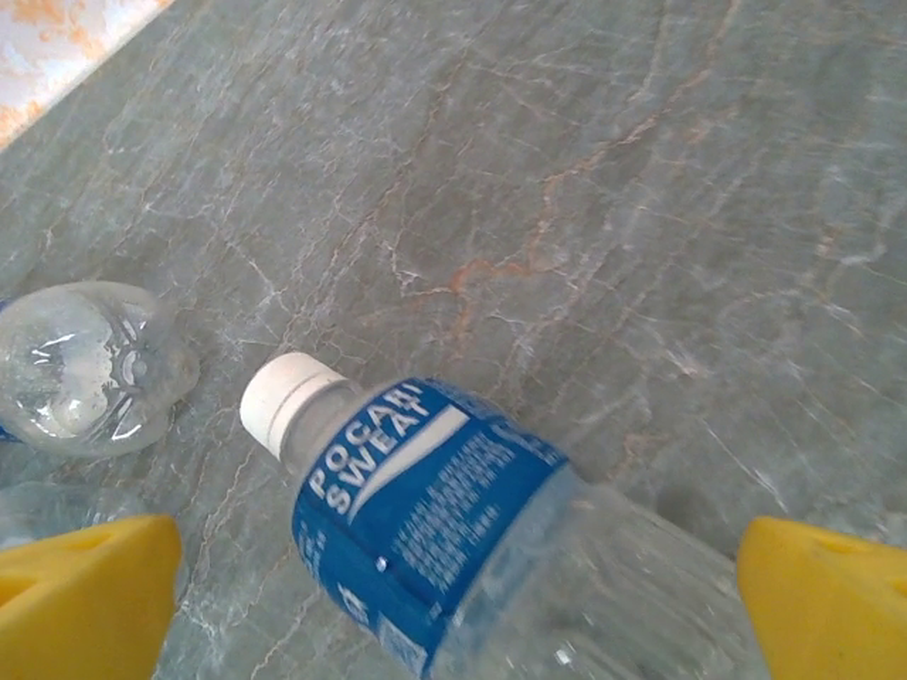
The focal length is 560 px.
<question>To centre the bottle located at column 95, row 361 in the photo, should the camera be panned left or right?</question>
<answer>left</answer>
<question>In a list sorted by increasing x-coordinate, would an object exactly at the image centre come after or before the bottle located at column 95, row 361?</question>
<answer>after</answer>
